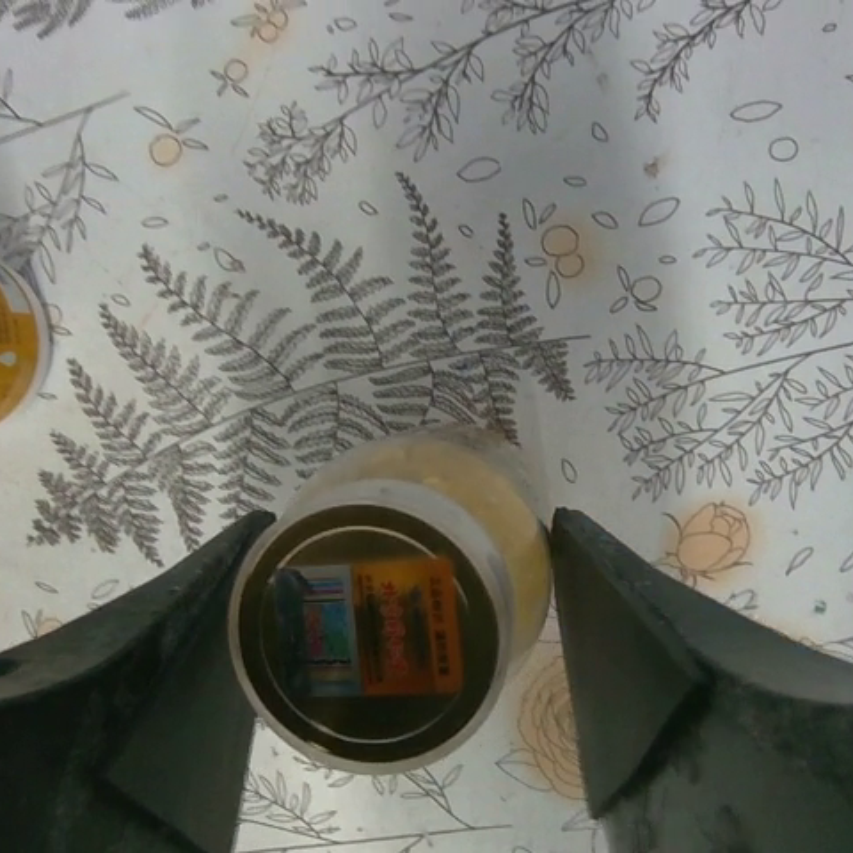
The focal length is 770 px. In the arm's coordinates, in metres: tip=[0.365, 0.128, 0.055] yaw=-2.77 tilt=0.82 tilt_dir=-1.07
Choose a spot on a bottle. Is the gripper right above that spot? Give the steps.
Bottle: at (391, 587)
Spot straight below the gripper: (413, 529)
Error right in the image: about 0.003 m
Error up in the image: about 0.000 m
Image right, in the arm's axes = (cos(yaw), sin(yaw)) = (cos(-2.77), sin(-2.77)) = (-0.932, -0.363)
Image up, in the arm's axes = (-sin(yaw), cos(yaw)) = (0.363, -0.932)
Move = error right * image right + error up * image up = 0.003 * (-0.932, -0.363) + 0.000 * (0.363, -0.932) = (-0.003, -0.001) m
Goal = tip + move = (0.365, 0.128) + (-0.003, -0.001) = (0.362, 0.127) m
Distance to move = sqrt((-0.003)^2 + (-0.001)^2) = 0.003 m
Lined up (within 0.02 m)? 0.003 < 0.02, so yes
